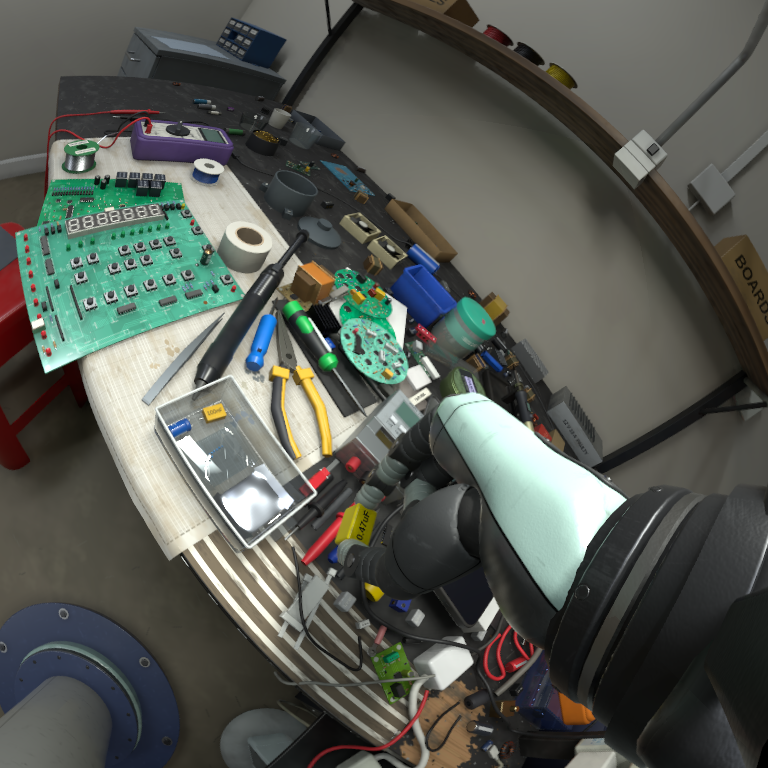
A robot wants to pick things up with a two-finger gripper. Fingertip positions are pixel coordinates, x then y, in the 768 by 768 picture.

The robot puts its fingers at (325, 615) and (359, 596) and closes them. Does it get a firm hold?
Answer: No

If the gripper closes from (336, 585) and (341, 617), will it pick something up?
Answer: Yes

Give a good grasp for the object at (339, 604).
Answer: [[327, 588], [355, 615]]

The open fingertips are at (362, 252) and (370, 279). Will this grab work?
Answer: Yes

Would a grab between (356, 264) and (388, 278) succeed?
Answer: No

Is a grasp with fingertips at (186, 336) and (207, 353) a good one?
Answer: Yes

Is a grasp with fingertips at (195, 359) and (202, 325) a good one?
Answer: No

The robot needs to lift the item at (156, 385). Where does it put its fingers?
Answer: [[177, 343], [201, 361]]

